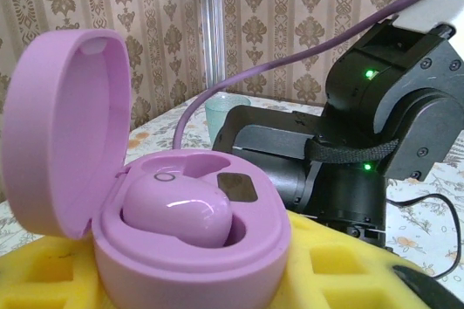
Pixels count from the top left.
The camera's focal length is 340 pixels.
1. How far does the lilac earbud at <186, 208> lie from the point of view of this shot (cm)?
6.0 centimeters
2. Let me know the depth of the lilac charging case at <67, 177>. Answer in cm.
6.6 centimeters
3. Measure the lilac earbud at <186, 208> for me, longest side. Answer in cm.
2.1 centimeters
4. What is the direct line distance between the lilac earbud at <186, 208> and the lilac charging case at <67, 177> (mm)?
24 millimeters
